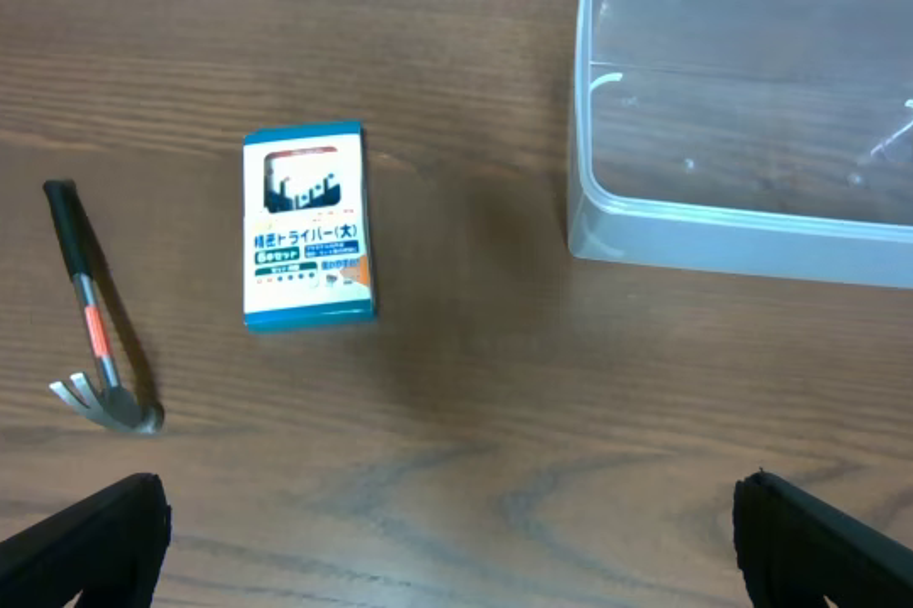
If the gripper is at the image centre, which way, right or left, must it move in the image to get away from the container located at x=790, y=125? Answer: left
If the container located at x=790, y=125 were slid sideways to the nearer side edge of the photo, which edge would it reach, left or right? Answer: right
